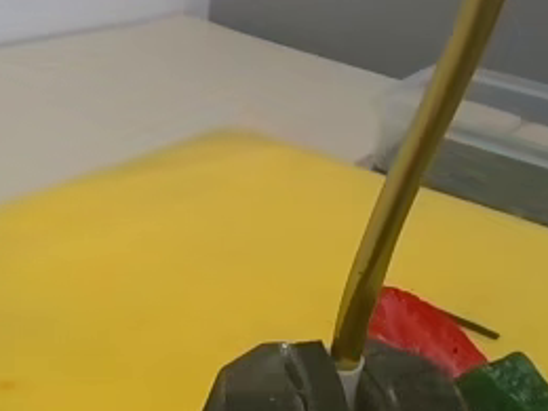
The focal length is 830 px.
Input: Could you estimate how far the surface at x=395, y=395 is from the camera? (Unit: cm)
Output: 7.4 cm
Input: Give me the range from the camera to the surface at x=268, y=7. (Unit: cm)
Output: 93.4 cm
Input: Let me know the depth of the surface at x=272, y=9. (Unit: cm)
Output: 93.2 cm
